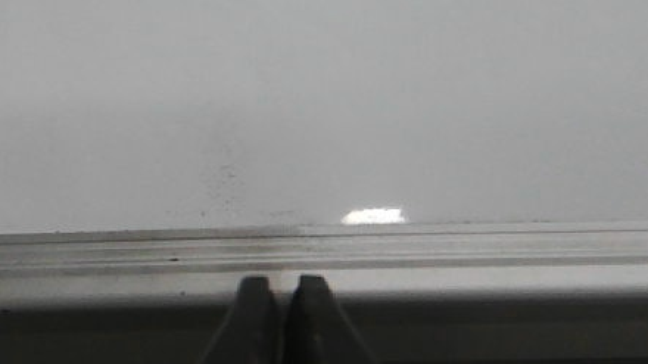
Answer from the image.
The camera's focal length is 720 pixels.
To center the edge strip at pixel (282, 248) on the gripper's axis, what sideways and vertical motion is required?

right 0.1 in and down 0.9 in

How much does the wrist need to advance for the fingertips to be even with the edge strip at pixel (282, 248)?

2.6 in

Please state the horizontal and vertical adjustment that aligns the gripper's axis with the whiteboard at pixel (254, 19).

left 0.2 in and up 1.2 in

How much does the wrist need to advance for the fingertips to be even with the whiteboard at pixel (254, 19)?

3.7 in

